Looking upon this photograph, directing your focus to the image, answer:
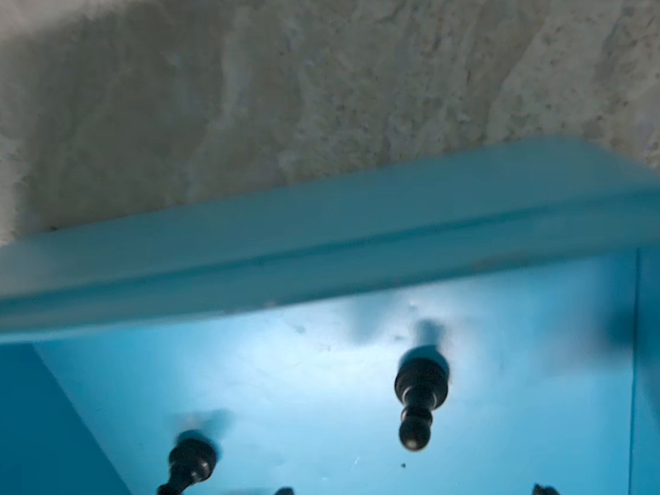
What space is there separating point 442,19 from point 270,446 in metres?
0.131

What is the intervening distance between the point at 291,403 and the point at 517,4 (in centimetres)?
11.9

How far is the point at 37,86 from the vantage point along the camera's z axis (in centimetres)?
12.1

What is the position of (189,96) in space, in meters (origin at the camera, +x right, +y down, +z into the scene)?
(-0.032, -0.034, 0.109)

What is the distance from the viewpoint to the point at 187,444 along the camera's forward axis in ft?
0.485

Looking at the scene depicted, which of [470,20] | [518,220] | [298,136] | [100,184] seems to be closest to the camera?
[518,220]

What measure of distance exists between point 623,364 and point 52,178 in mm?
164

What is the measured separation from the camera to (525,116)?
3.37 inches

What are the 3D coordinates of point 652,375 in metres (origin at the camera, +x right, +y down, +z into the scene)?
(0.079, 0.029, 0.082)

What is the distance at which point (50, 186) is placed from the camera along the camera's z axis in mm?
131

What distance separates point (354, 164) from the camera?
4.01 inches

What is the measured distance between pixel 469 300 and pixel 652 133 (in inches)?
2.18

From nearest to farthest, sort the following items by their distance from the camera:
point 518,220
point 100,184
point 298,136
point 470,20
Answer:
point 518,220, point 470,20, point 298,136, point 100,184

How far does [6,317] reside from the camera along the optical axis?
67 millimetres

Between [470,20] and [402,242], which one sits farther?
[470,20]

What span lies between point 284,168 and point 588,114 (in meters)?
0.073

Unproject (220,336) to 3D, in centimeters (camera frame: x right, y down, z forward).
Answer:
(-3.2, 2.6, 12.9)

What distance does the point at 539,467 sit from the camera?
11.1 centimetres

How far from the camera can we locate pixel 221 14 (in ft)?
0.328

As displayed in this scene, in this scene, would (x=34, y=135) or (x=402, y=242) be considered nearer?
(x=402, y=242)

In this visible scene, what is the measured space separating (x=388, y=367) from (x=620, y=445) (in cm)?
7.4

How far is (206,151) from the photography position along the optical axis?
0.113 metres

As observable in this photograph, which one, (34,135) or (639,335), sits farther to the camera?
(34,135)
